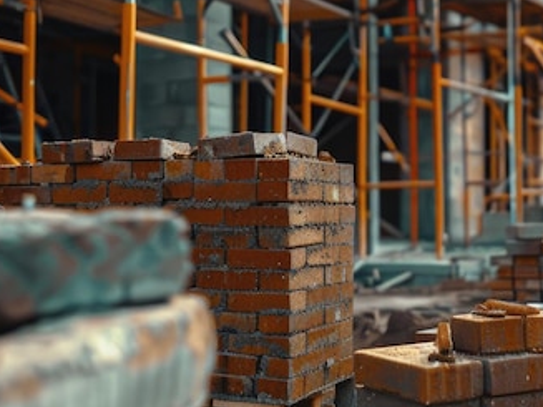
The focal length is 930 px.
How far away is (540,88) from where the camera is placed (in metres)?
16.1

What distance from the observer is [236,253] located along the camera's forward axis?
4.44 m

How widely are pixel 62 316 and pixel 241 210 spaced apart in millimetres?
2780

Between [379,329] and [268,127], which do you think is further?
[268,127]

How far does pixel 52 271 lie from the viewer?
1.60 m

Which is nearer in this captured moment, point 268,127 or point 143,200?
point 143,200

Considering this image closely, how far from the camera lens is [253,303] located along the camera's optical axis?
4411mm

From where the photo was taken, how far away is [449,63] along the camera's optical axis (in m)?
13.6

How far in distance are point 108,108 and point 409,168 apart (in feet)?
15.9

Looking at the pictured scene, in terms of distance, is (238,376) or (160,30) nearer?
(238,376)

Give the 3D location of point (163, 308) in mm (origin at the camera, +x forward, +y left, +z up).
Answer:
(1857, 216, -209)

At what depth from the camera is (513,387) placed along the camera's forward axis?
3748 millimetres

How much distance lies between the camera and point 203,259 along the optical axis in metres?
4.53

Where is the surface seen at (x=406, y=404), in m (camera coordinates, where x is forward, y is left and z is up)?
(3.64, -0.53, -0.79)

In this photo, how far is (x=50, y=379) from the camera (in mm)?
1390

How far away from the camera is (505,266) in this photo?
8959 mm

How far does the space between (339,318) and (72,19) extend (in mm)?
5028

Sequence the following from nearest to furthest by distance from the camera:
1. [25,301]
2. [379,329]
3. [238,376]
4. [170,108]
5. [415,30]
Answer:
[25,301] < [238,376] < [379,329] < [170,108] < [415,30]

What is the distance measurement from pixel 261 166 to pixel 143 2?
6372mm

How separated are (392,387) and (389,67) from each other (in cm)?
1178

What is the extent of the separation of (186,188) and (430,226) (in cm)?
958

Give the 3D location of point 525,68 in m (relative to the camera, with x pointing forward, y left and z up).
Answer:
(15.24, -4.20, 2.22)

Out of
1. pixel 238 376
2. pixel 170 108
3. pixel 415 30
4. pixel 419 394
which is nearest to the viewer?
pixel 419 394
